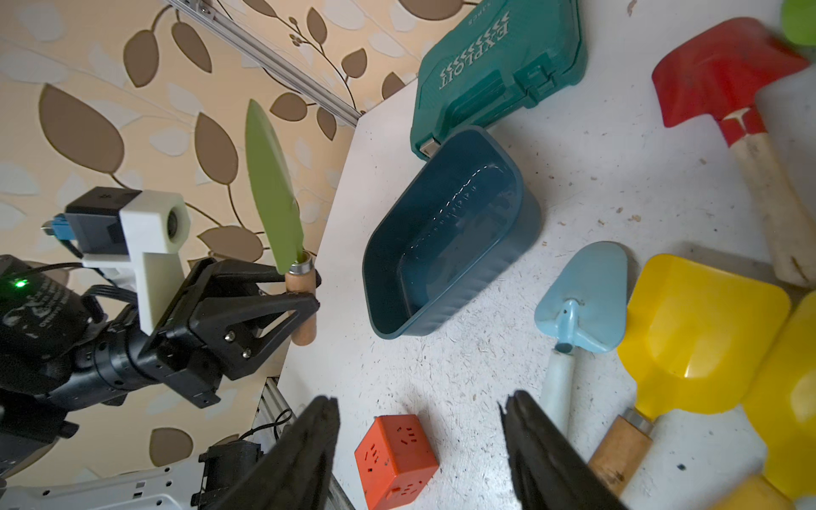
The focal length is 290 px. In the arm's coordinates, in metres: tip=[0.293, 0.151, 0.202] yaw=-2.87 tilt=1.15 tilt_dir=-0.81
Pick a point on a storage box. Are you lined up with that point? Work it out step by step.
Storage box: pixel (445, 238)
Where the gripper would land, going straight down: (606, 411)
Offset right in the image: about -0.146 m
Offset up in the image: about 0.195 m
Image right, in the arm's axes = (cos(yaw), sin(yaw)) = (cos(-2.87), sin(-2.87)) = (-0.963, -0.268)
Image up, in the arm's axes = (-sin(yaw), cos(yaw)) = (0.268, -0.963)
Move = offset right * image right + offset up * image up = -0.146 * (-0.963, -0.268) + 0.195 * (0.268, -0.963) = (0.193, -0.149) m
Goal = tip + move = (0.293, 0.151) + (0.193, -0.149) = (0.486, 0.002) m
Distance to move = sqrt(0.193^2 + (-0.149)^2) = 0.244 m
Lined up (within 0.02 m)? 0.244 >= 0.02, so no
